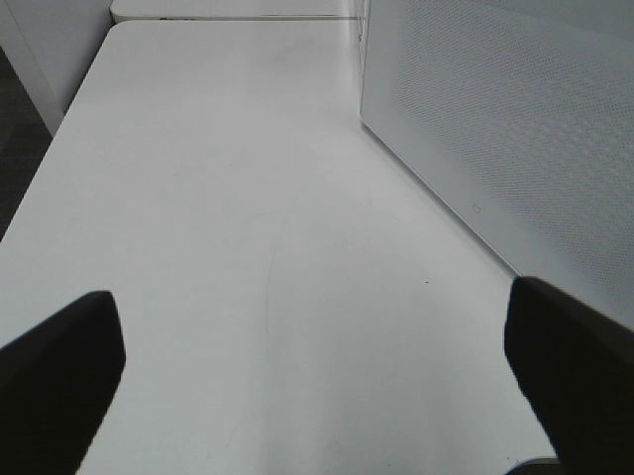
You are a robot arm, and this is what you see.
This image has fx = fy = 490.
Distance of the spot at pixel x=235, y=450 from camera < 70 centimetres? Yep
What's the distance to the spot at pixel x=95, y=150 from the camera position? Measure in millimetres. 551 millimetres
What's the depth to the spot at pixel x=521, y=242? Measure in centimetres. 40.1 centimetres
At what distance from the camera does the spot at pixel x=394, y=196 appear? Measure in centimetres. 49.5 centimetres
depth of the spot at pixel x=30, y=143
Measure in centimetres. 179.5 centimetres
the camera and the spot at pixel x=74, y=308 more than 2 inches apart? Yep
